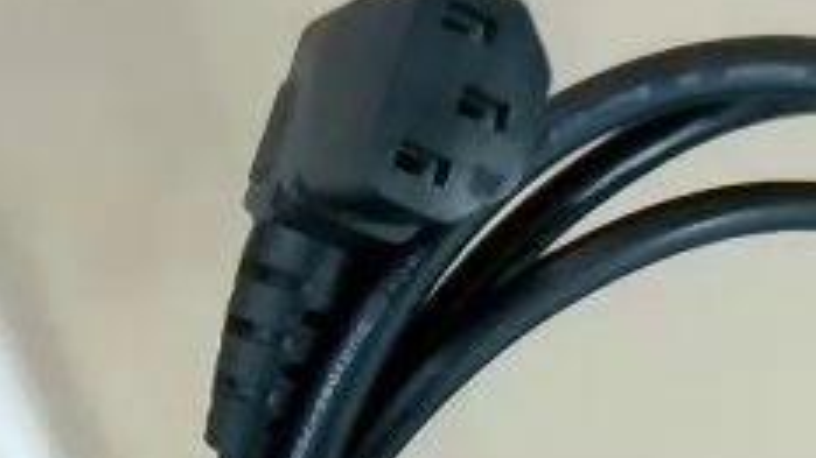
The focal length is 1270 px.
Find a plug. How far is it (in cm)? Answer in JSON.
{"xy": [408, 113], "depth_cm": 12.3}
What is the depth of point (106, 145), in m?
0.405
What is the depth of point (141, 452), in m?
0.415
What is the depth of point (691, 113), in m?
0.139
